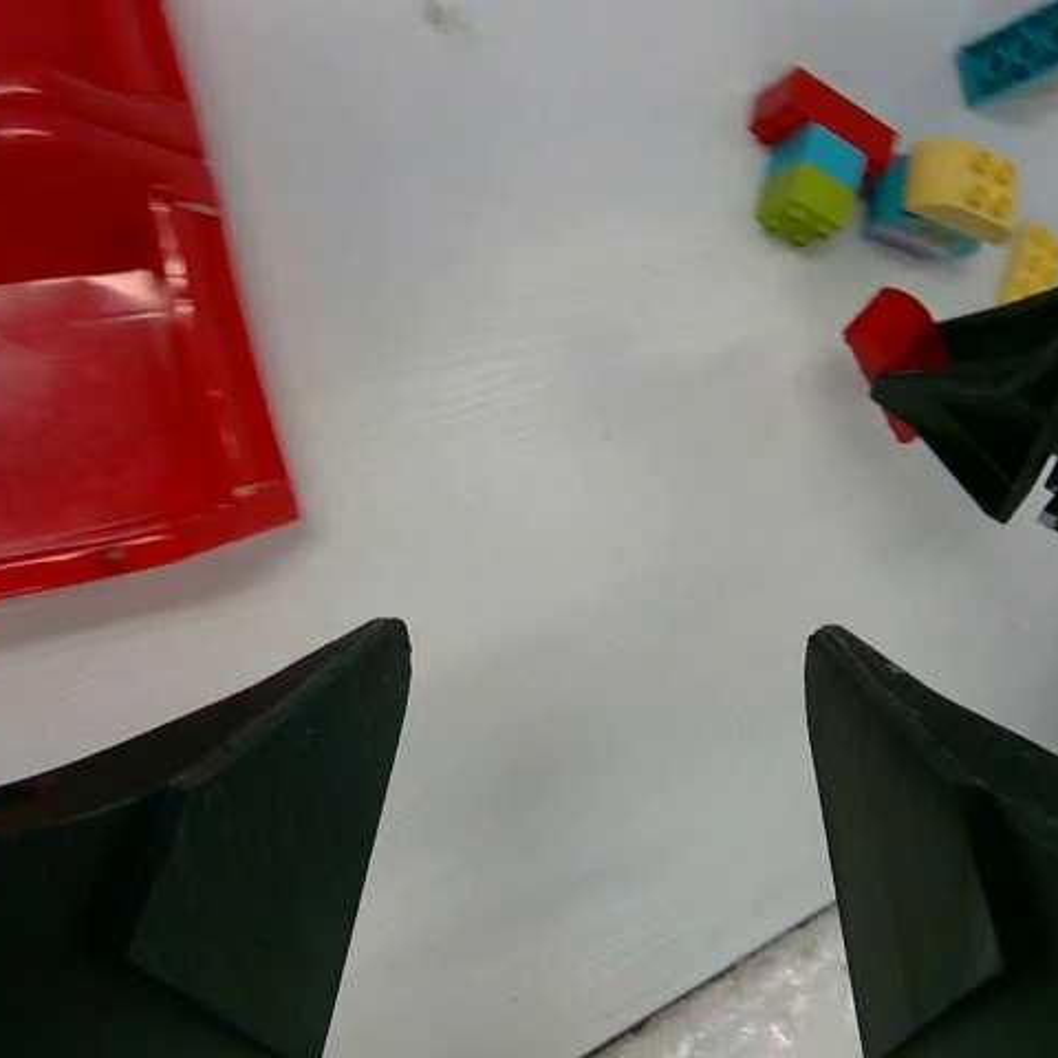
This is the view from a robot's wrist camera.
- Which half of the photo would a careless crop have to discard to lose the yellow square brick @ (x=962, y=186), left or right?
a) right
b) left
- a)
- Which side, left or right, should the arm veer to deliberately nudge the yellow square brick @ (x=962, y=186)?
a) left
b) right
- b)
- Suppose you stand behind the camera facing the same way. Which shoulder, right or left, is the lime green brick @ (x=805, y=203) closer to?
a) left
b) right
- b)
